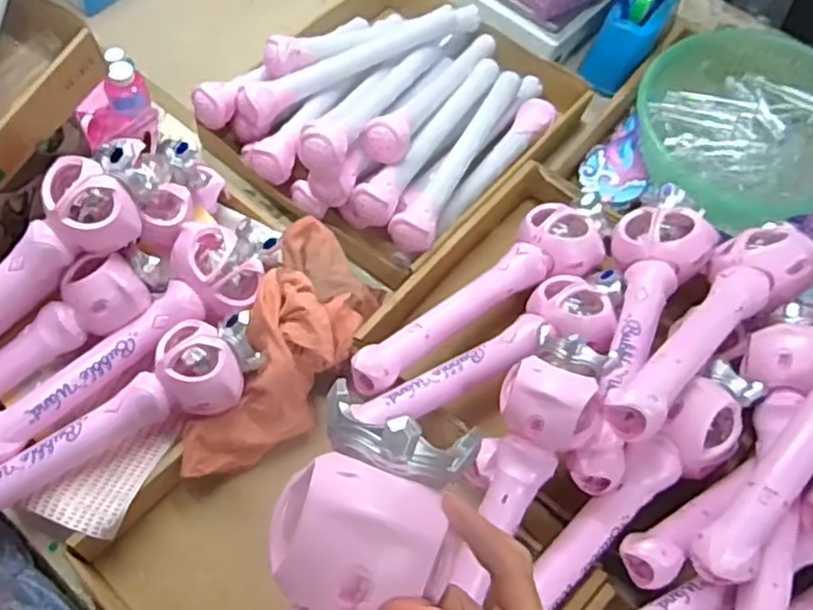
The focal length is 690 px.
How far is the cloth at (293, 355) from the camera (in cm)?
72.3
